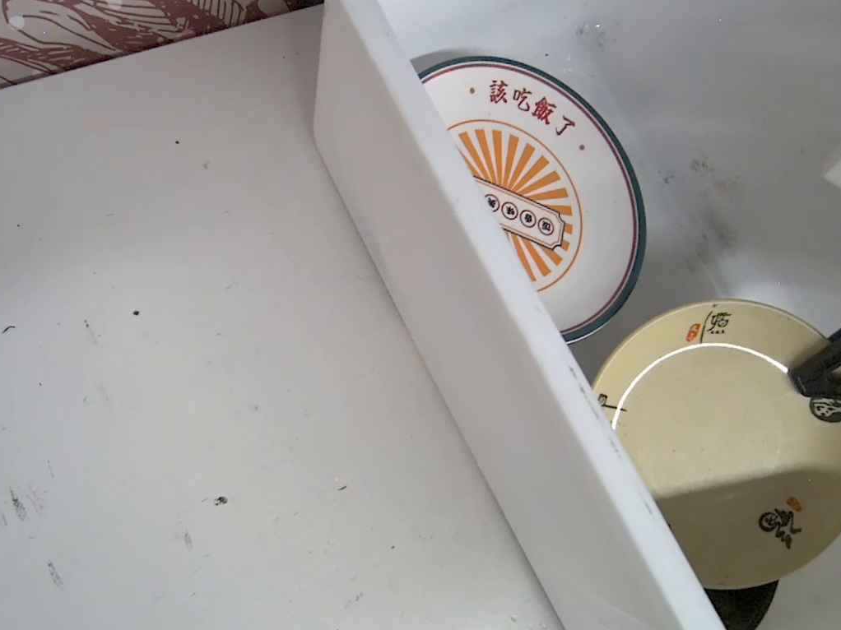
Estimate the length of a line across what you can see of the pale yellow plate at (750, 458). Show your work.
Actual size ≈ 14.9 cm
Edges: (679, 309), (817, 555)
Size in the image = sqrt((817 - 679)^2 + (555 - 309)^2) = 282 px
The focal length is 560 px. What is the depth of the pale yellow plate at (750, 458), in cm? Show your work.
Distance from the camera = focal length * actual size / size in the image = 560 * 14.9 / 282 = 29.6 cm
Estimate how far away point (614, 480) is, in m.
0.182
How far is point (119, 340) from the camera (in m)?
0.305
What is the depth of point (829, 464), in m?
0.310
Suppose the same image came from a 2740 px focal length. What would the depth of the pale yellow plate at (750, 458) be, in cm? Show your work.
Distance from the camera = focal length * actual size / size in the image = 2740 * 14.9 / 282 = 144.8 cm
